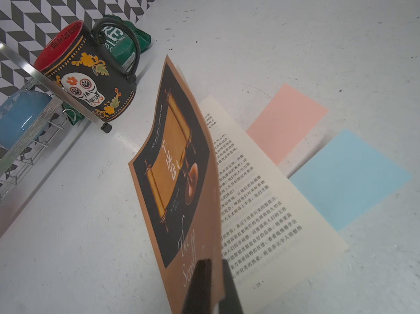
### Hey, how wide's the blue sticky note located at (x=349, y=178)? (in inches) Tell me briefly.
Just about 2.6 in.

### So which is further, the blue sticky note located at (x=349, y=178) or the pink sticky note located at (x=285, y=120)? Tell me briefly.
The pink sticky note.

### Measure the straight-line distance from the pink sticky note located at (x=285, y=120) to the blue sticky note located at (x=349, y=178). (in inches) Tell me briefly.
Roughly 2.9 in.

